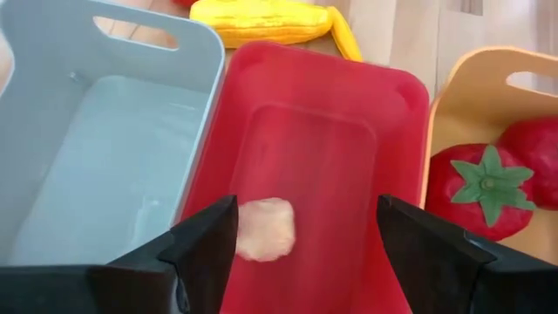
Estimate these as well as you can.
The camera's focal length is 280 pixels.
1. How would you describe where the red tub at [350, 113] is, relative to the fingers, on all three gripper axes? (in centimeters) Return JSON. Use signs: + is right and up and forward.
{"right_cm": 4.5, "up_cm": 1.2, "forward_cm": 13.2}
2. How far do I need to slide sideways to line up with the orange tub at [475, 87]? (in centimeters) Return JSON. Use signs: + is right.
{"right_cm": 12.6}
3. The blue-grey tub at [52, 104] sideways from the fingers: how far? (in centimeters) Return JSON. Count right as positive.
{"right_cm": -17.9}
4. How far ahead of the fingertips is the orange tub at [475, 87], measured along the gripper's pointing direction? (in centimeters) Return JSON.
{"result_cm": 10.6}
